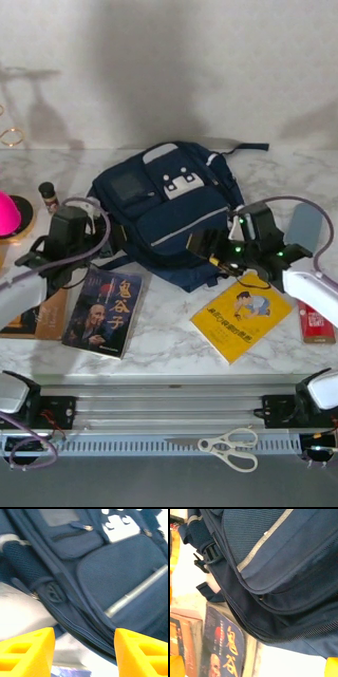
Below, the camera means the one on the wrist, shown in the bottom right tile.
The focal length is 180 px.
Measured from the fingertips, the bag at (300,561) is 4 inches away.
